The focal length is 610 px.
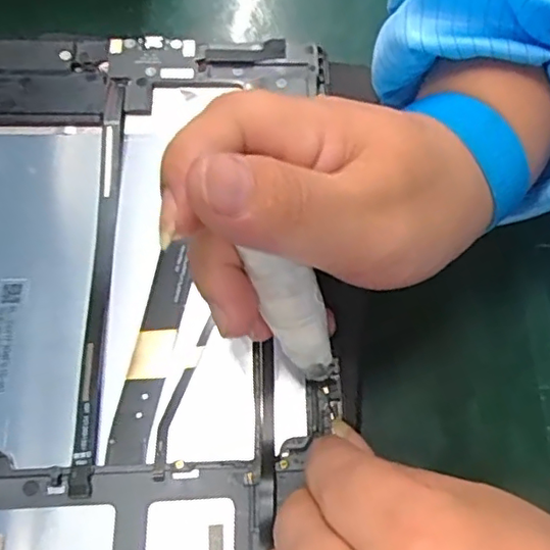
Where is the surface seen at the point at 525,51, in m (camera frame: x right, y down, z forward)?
(0.083, -0.073, 0.196)

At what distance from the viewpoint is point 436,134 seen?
18.9 centimetres

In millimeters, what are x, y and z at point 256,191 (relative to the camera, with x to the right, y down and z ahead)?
(-4, -21, 158)

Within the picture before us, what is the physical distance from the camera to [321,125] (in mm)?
169

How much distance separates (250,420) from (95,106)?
147 mm

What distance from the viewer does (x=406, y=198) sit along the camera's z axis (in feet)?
0.558

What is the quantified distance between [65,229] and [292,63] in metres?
0.119

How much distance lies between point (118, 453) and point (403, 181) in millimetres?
131

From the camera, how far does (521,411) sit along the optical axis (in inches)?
9.14

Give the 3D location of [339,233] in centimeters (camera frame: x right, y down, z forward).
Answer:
(1.8, -1.1, 16.3)

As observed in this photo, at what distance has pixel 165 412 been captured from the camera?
21.8 cm

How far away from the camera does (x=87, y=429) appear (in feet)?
0.710

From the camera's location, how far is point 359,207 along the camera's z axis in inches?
6.46

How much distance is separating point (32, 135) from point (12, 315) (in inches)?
3.07

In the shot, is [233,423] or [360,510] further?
[233,423]

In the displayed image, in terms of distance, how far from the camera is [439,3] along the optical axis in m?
0.206

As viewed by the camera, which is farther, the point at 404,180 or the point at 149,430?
the point at 149,430

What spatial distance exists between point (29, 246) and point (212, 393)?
9.3 centimetres

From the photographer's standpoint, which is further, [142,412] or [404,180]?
[142,412]

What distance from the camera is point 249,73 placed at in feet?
0.904
